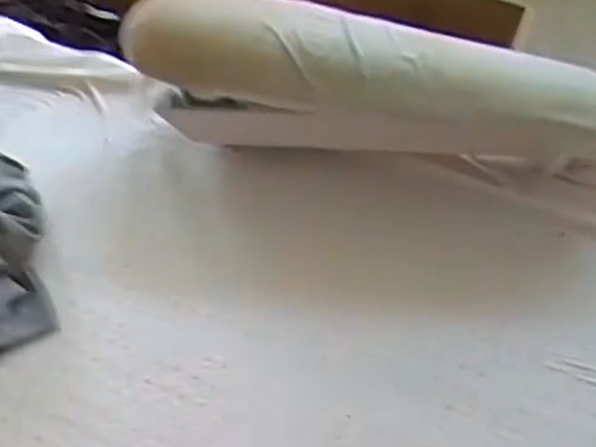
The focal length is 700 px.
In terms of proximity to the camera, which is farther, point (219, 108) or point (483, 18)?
point (483, 18)

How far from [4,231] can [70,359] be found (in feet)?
0.569

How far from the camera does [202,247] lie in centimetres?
89.2

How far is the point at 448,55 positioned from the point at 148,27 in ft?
1.262

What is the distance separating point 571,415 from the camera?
2.293ft

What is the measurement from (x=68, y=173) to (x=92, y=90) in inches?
6.79

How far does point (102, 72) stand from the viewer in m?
1.074

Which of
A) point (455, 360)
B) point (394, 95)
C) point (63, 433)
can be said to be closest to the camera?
point (63, 433)

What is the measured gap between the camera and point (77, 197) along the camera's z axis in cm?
92.2

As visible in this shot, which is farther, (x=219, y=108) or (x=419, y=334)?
(x=219, y=108)

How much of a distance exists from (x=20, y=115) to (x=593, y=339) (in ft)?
2.806

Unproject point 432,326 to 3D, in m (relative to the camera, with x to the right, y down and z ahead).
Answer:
(0.148, 0.115, 0.795)

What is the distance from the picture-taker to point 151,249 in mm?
885

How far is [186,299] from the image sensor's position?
0.833 meters

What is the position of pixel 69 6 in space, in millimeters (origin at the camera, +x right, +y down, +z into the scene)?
(-599, -566, 1825)

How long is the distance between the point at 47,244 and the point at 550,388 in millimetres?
605

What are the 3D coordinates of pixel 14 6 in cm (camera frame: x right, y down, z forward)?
(-73.7, -56.2, 180.2)

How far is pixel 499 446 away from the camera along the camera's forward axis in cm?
70.0

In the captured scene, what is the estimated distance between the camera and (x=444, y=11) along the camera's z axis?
1.657 meters

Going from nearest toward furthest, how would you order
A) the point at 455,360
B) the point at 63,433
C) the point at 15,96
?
the point at 63,433 → the point at 455,360 → the point at 15,96

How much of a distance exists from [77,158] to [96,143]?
35 millimetres

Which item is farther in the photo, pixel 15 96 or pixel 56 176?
pixel 15 96

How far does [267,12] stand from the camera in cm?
88.0
